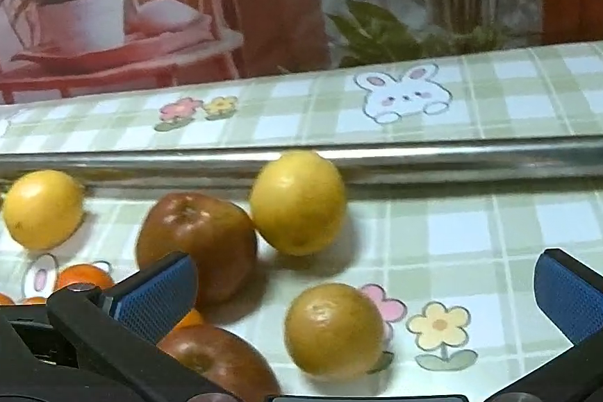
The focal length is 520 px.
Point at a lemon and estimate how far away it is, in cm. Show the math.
Pixel: (298, 203)
Opposite edges: (263, 167), (336, 239)
Size in pixels = √((336 − 263)² + (239 − 167)²) = 103 px
True size ≈ 5.7 cm
Depth = focal length × true size ÷ size in pixels = 520 × 5.7 ÷ 103 = 28.8 cm
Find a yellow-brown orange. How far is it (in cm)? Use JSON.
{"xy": [335, 330], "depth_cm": 21.2}
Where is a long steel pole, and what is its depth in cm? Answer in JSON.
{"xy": [529, 158], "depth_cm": 30.8}
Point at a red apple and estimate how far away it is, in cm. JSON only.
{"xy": [220, 363], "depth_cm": 18.7}
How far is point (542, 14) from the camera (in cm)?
64.8
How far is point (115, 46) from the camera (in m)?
0.672
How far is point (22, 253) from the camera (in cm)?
32.3
